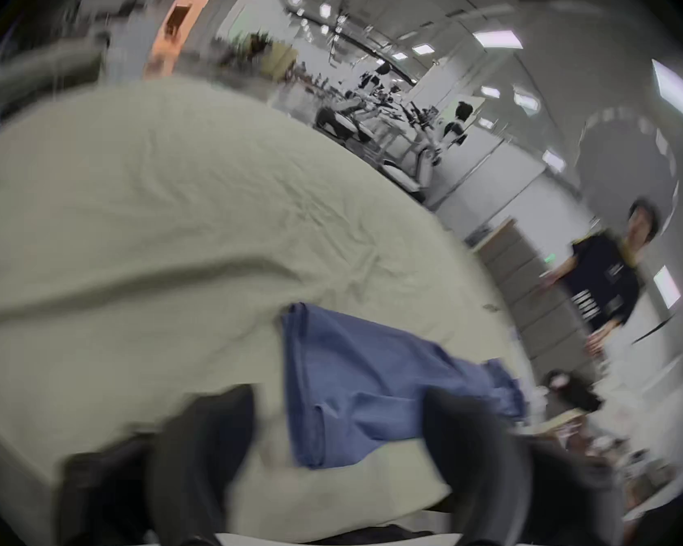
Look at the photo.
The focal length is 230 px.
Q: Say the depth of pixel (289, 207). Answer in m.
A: Looks like 0.350 metres.
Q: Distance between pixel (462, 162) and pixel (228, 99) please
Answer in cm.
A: 387.0 centimetres
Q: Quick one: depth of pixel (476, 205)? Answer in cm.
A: I'd say 282.6 centimetres.
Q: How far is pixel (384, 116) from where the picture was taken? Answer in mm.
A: I'd say 3957 millimetres.
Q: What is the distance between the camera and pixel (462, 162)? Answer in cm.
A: It's 332.1 centimetres away.
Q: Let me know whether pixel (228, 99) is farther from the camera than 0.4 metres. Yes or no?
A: yes
